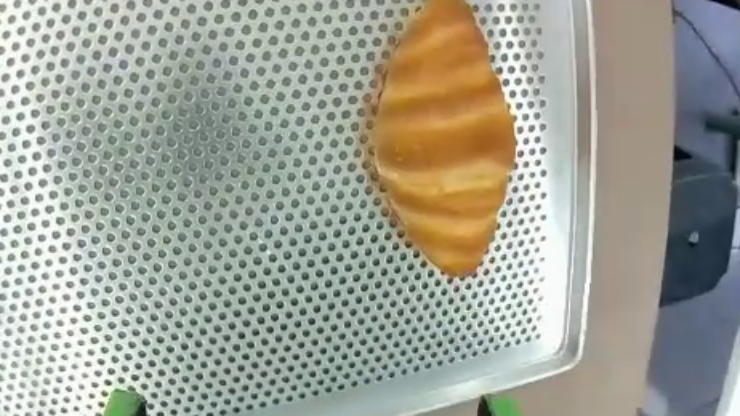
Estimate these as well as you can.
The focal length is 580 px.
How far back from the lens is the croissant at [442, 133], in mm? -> 260mm
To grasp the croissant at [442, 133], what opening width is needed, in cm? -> 7.1cm
